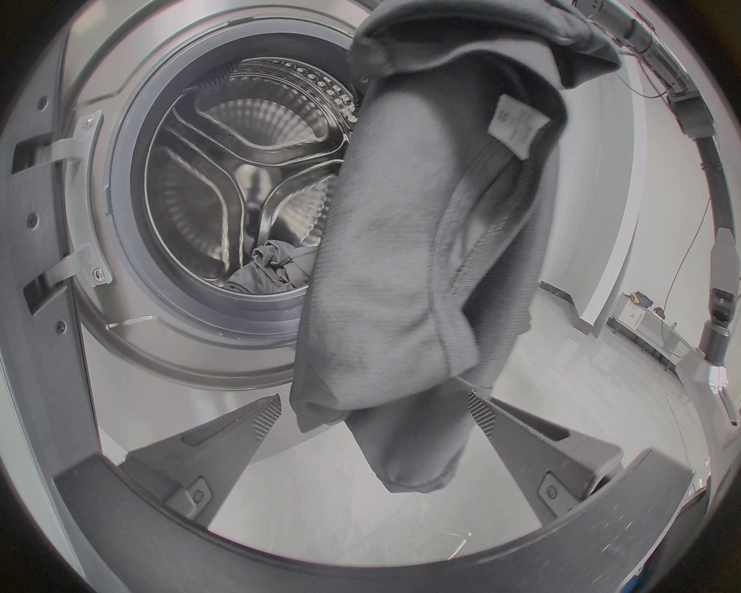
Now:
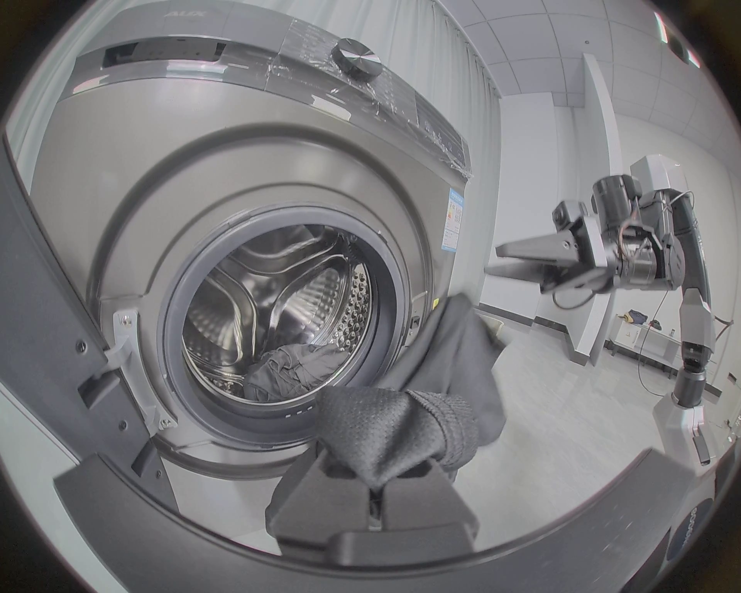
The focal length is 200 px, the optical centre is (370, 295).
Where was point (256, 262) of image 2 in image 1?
[249, 151]
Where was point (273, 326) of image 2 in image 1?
[264, 231]
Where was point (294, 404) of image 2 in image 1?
[277, 299]
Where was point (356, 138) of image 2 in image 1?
out of view
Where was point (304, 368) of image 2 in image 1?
[295, 263]
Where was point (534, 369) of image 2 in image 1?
[538, 327]
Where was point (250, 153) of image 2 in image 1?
out of view
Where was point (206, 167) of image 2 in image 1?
out of view
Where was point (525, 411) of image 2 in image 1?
[530, 364]
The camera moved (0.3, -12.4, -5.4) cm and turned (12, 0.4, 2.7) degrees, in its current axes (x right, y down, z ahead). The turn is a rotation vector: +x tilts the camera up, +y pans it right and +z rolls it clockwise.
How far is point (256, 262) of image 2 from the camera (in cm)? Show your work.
Match in image 1: (249, 151)
Lens distortion: too large to triangulate
Estimated depth ≈ 40.5 cm
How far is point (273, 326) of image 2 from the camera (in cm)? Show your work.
Match in image 1: (264, 231)
Lens distortion: too large to triangulate
Estimated depth ≈ 47.7 cm
